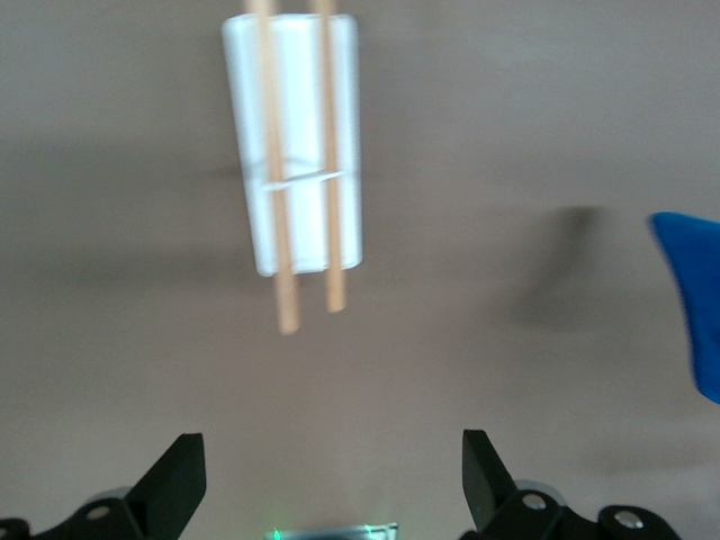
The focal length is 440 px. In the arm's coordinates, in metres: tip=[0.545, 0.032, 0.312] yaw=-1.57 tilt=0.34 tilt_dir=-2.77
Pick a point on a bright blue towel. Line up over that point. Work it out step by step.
Bright blue towel: at (689, 239)
Where the gripper would land: (313, 222)
Offset right in the image ≈ 0.345 m
Offset up in the image ≈ -0.012 m
Image right, in the arm's axes = (cos(yaw), sin(yaw)) = (cos(-1.57), sin(-1.57)) = (0.001, -1.000)
Image up, in the arm's axes = (-sin(yaw), cos(yaw)) = (1.000, 0.001)
Move = offset right · image right + offset up · image up = 0.345 · (0.001, -1.000) + (-0.012) · (1.000, 0.001) = (-0.012, -0.345) m
New position = tip + move = (0.545, 0.032) + (-0.012, -0.345) = (0.533, -0.313) m
Distance to move = √((-0.012)² + (-0.345)²) = 0.345 m
Lined up before the move (within 0.02 m)? 0.345 ≥ 0.02, so no
